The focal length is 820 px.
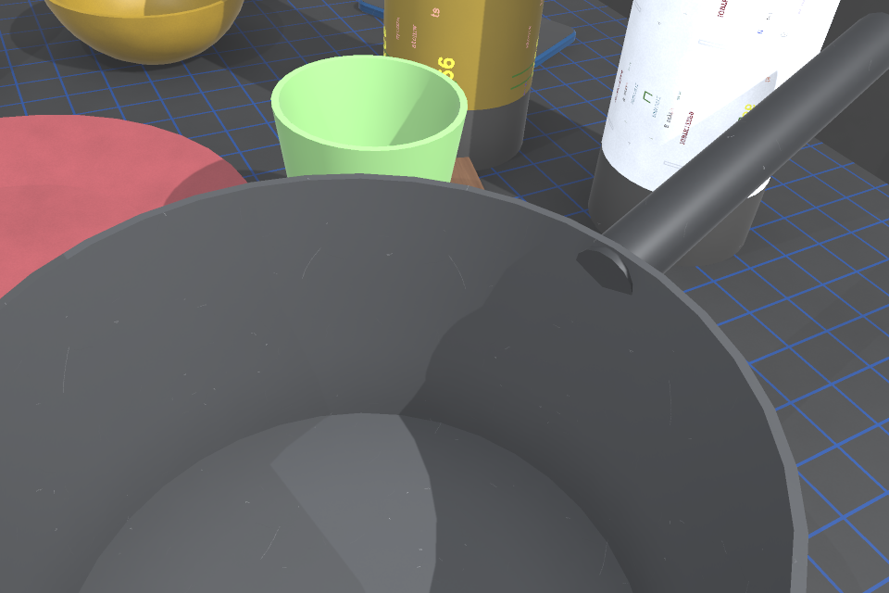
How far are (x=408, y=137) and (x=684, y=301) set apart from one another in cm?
19.0

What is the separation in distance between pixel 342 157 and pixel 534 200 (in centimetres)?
17.6

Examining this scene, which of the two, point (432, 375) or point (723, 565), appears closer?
point (723, 565)

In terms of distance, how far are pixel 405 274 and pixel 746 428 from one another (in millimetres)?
127

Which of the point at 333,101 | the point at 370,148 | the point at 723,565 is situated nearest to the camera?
the point at 723,565

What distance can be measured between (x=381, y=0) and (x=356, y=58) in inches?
11.88

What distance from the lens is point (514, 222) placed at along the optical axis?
0.259 m

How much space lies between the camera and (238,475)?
0.999 feet

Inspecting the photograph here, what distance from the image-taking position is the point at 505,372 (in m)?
0.299

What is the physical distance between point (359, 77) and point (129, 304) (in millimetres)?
166

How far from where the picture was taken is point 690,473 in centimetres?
23.5

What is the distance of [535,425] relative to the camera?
0.997 ft

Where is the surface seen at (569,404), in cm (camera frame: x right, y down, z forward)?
(4.4, 3.8, 28.6)

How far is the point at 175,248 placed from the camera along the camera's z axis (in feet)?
0.817

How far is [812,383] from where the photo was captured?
1.203 feet

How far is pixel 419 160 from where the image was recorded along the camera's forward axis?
0.316 metres

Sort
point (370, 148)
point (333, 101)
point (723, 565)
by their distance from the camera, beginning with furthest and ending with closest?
point (333, 101) > point (370, 148) > point (723, 565)

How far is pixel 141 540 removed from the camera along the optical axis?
28.2 cm

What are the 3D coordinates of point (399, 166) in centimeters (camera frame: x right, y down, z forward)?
(-1.7, -5.0, 31.3)

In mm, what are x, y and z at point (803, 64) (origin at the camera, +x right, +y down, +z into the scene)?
(158, -102, 359)

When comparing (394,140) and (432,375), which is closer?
(432,375)

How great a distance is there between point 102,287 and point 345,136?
169 mm
